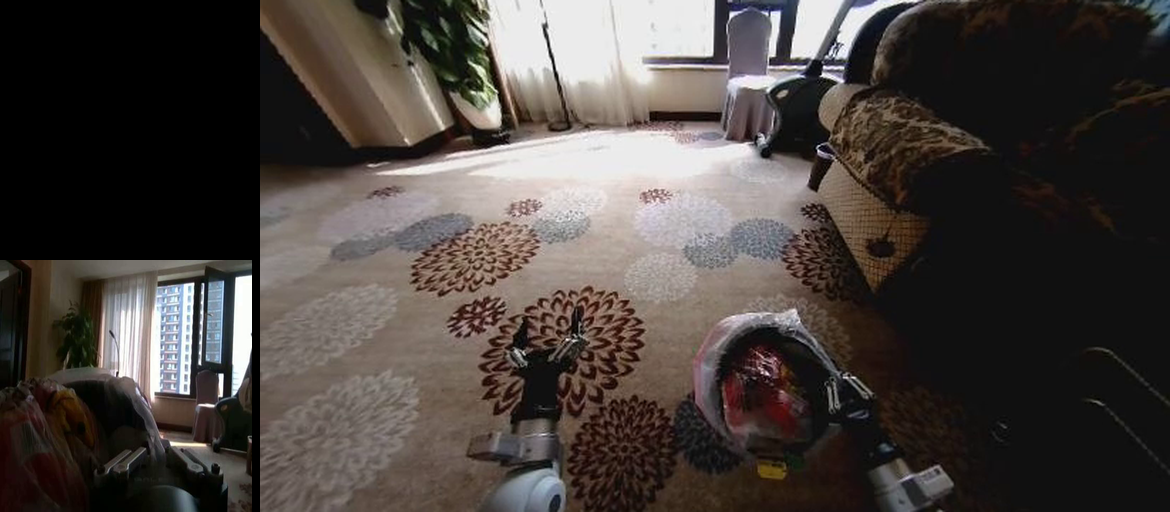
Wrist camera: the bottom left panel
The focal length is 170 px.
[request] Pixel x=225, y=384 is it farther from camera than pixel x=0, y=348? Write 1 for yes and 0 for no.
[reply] 0
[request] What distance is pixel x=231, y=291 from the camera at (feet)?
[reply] 9.7 feet
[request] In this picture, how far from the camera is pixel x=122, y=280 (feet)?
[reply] 12.0 feet
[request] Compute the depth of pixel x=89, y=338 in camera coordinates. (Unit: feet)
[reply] 10.4 feet
